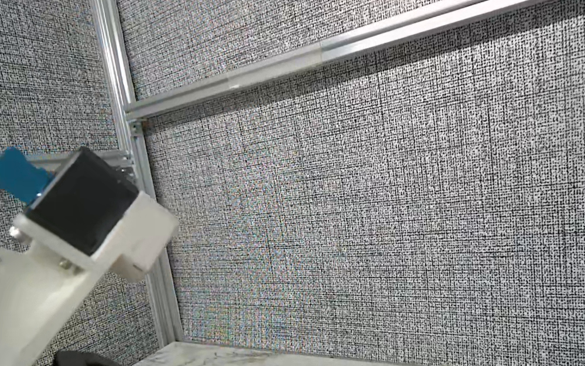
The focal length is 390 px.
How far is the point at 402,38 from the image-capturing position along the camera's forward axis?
1.818ft

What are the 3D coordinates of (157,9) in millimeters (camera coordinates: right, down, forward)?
(-253, -303, 831)

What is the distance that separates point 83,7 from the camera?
0.876 meters

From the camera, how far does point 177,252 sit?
0.882m

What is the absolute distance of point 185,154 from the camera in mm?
841

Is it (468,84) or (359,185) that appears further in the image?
(359,185)

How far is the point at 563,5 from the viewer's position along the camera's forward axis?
1.543 feet

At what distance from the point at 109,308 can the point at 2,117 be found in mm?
366

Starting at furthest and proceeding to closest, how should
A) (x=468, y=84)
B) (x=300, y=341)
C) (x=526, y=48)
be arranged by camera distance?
(x=300, y=341) > (x=468, y=84) > (x=526, y=48)

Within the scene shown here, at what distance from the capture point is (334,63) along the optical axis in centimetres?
64.1

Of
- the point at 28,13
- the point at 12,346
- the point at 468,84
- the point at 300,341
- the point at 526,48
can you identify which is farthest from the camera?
the point at 28,13

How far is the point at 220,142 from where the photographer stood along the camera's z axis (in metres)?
0.786

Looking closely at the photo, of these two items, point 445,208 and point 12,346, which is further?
point 445,208

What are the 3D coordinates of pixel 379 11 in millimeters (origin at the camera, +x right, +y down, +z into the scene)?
(128, -225, 589)

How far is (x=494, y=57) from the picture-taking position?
1.689 ft

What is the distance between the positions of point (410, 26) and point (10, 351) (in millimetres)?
544

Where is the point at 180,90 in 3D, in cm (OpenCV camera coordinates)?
(-20.4, -15.4, 78.5)

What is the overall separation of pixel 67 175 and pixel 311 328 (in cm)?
61.4

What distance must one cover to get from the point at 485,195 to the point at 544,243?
0.095 m

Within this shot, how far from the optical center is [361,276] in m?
0.641

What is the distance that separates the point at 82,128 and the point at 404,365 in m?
0.735

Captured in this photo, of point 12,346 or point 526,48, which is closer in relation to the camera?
point 12,346

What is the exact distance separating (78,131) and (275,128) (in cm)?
39.9
